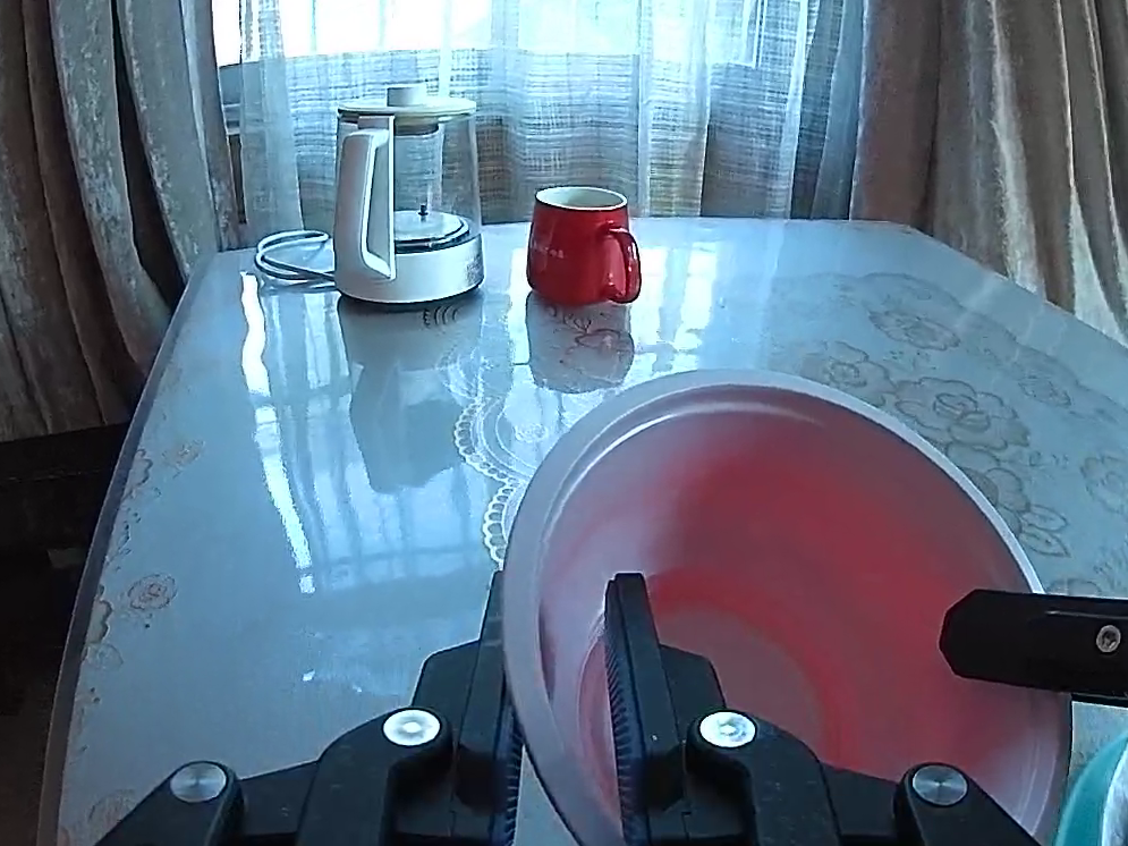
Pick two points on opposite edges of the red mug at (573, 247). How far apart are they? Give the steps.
Physical span ≈ 9.4 cm
Edges: (526, 247), (637, 247)
Span in the image = 637 - 526 = 111 px
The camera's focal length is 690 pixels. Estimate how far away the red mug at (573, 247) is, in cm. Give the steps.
Depth = focal length * physical span / span in the image = 690 * 9.4 / 111 = 58.4 cm
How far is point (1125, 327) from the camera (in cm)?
117.1
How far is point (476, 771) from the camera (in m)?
0.074
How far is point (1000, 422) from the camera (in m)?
0.449
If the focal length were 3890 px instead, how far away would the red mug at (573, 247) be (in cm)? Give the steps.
Depth = focal length * physical span / span in the image = 3890 * 9.4 / 111 = 329.4 cm
